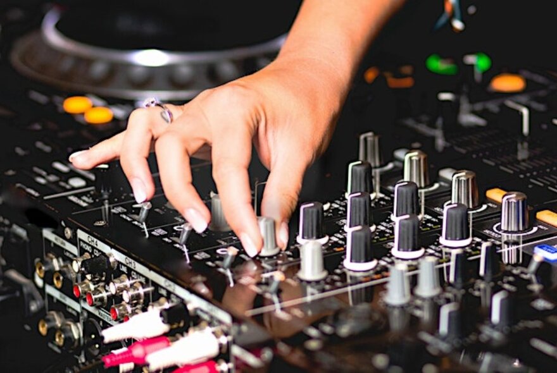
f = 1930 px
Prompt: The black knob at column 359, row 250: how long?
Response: 1.9 cm.

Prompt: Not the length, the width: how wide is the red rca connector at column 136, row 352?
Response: 1.0 cm.

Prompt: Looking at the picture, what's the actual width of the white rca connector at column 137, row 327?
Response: 1.1 cm.

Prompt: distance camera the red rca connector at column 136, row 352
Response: 81.0 cm.

